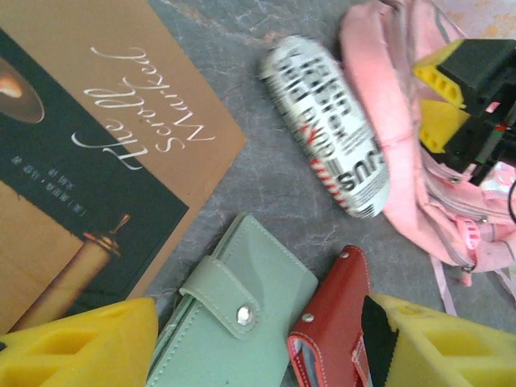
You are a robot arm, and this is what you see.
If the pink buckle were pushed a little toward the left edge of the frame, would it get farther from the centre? no
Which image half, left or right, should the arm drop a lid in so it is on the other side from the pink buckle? left
